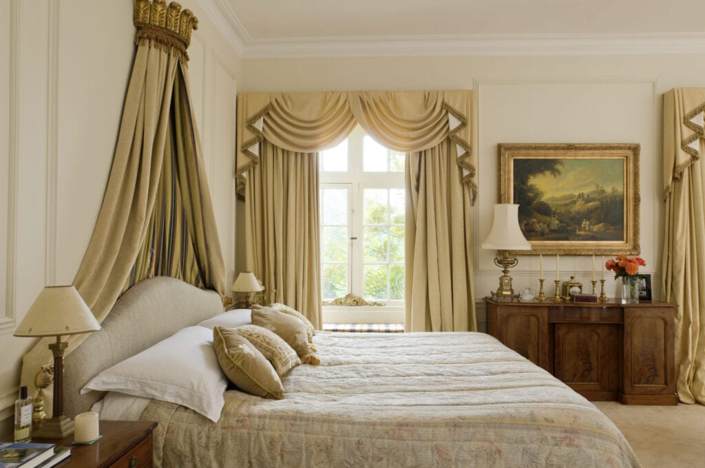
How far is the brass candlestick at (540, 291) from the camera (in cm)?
425.4
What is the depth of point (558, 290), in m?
4.299
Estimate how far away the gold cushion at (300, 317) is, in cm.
339.1
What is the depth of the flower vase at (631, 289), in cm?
423.0
